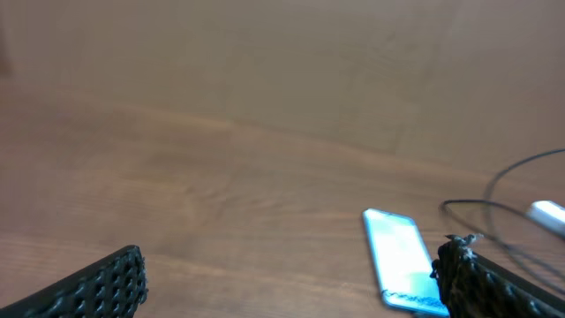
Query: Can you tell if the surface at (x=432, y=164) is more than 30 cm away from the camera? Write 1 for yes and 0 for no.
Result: 1
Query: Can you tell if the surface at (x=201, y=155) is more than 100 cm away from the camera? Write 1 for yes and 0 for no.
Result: 0
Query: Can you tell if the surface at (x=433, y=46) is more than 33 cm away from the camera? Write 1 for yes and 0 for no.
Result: 1
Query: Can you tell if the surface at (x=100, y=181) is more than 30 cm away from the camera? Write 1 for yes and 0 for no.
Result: 1
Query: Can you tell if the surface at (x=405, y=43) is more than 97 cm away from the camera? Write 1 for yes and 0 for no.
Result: 0
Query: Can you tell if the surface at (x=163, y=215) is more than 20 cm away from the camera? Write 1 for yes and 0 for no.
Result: 1
